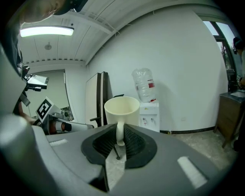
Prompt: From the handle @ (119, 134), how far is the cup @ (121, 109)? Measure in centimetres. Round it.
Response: 6 cm

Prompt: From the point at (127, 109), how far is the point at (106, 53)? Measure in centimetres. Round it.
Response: 206 cm

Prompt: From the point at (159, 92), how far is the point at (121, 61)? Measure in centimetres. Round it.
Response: 110 cm

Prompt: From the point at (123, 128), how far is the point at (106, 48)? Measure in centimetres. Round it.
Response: 223 cm

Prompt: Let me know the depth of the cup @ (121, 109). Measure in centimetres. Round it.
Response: 14 cm

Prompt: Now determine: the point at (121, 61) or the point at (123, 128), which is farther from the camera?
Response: the point at (121, 61)

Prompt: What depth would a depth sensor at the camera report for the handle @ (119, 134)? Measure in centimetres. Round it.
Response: 10 cm

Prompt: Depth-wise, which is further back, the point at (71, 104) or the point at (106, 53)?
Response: the point at (71, 104)

